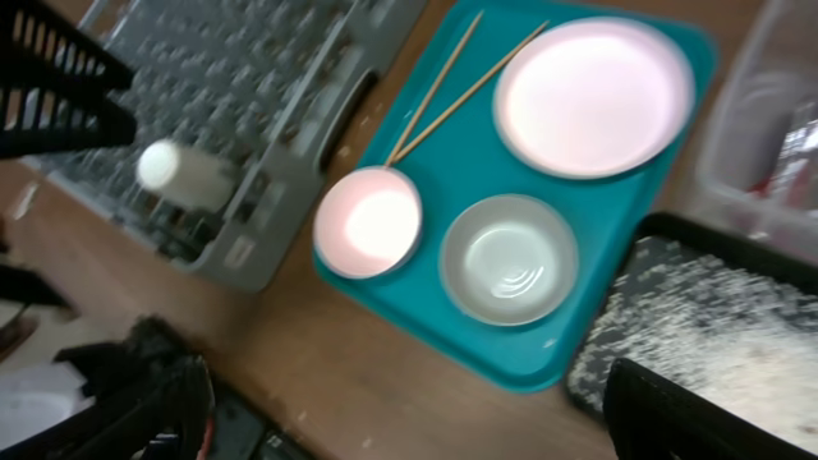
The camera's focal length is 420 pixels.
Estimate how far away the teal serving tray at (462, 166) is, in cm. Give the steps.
Actual span ≈ 25.4 cm
Opposite edges: (406, 158), (615, 269)
Span in pixels = √((615 - 406)² + (269 - 158)²) = 237 px
Depth = focal length × actual span / span in pixels = 420 × 25.4 / 237 = 45.0 cm
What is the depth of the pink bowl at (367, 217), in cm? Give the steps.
Actual span ≈ 11.8 cm
Opposite edges: (367, 168), (367, 276)
Span in pixels = 276 - 168 = 108 px
Depth = focal length × actual span / span in pixels = 420 × 11.8 / 108 = 45.9 cm
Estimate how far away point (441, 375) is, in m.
0.414
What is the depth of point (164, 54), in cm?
68.1
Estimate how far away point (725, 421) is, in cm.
6.4
